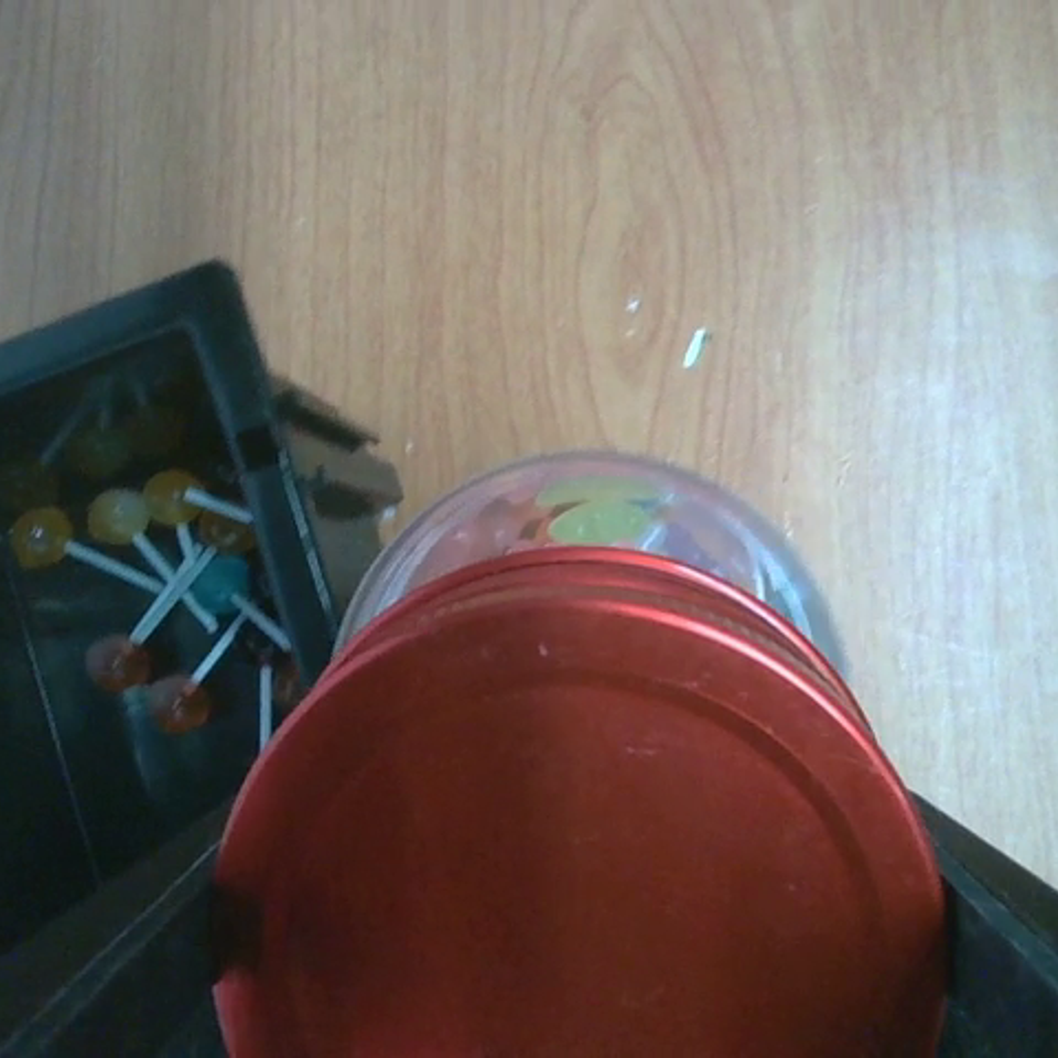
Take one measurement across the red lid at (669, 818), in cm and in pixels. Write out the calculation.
Actual size ≈ 5.7 cm
Edge pixels: (229, 820), (917, 818)
Size in the image = sqrt((917 - 229)^2 + (820 - 818)^2) = 688 px
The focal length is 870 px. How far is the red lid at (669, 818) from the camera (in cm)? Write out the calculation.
Distance from the camera = focal length * actual size / size in the image = 870 * 5.7 / 688 = 7.2 cm
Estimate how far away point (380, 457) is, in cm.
22.6
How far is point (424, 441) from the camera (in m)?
0.226
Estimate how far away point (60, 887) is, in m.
0.211
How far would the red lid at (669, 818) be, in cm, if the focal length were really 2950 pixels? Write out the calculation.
Distance from the camera = focal length * actual size / size in the image = 2950 * 5.7 / 688 = 24.4 cm
